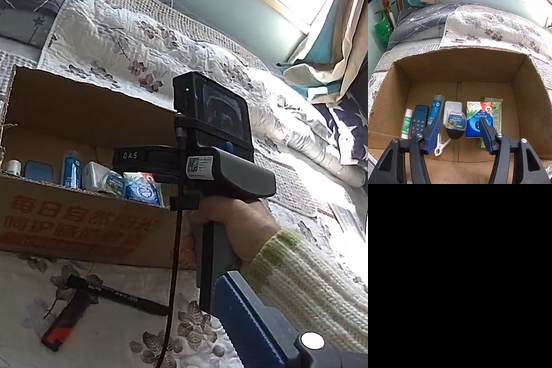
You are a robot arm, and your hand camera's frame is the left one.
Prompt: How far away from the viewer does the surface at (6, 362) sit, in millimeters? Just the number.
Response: 240

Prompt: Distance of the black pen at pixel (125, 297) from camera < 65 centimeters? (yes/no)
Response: Yes.

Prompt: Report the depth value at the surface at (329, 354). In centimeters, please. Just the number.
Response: 7.7

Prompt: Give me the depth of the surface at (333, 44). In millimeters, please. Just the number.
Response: 1267

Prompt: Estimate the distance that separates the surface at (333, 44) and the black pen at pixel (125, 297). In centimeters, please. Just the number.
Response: 139.8

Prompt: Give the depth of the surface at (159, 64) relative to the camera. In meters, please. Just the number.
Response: 0.813

